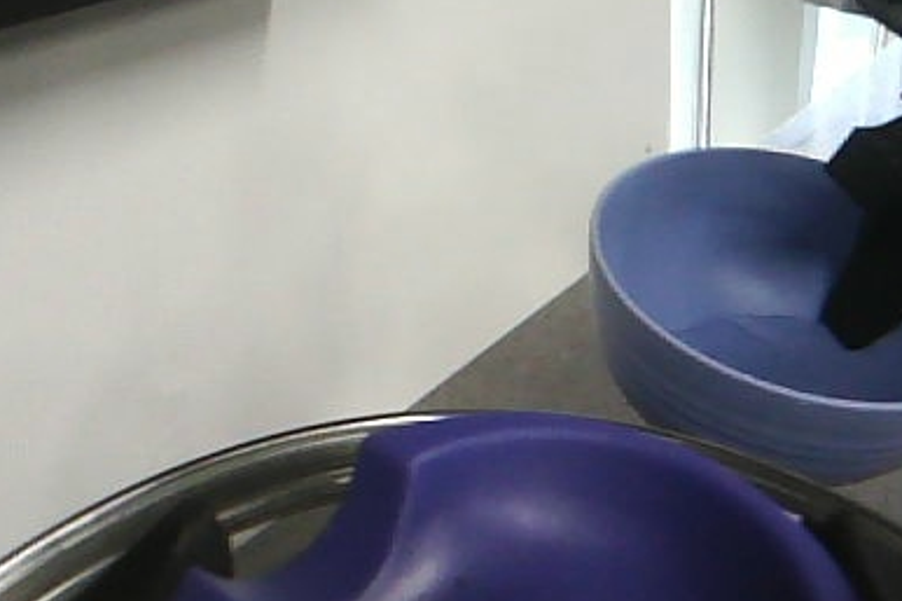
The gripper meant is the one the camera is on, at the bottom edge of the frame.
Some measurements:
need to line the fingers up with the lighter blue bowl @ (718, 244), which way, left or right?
Right
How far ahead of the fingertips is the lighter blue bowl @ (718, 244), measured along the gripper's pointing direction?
346 millimeters
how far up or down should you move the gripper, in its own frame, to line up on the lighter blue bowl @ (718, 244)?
Down: 87 millimeters
